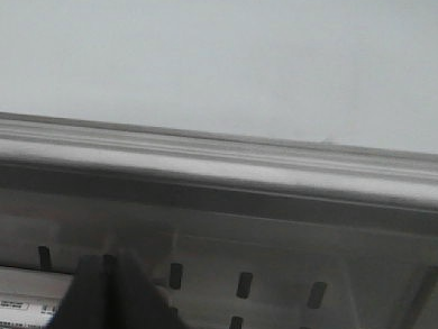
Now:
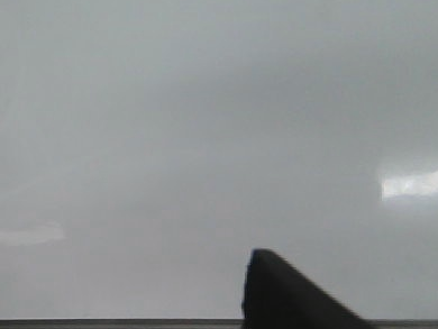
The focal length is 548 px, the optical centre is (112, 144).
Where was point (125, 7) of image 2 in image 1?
out of view
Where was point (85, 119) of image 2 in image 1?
out of view
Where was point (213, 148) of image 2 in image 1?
out of view
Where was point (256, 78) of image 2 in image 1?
out of view
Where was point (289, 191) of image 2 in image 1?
out of view
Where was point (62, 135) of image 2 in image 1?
out of view
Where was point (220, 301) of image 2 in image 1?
[34, 106]
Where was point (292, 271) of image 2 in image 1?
on the gripper
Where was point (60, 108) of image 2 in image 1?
out of view
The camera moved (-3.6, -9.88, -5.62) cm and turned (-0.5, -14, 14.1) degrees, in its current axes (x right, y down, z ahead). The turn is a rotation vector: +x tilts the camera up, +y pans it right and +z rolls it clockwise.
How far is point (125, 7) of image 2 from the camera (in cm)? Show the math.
In image 1: out of view, so can't triangulate
Depth by eye ~ 31.1 cm
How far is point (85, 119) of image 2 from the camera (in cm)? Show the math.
In image 1: out of view, so can't triangulate
Depth by eye ~ 32.0 cm
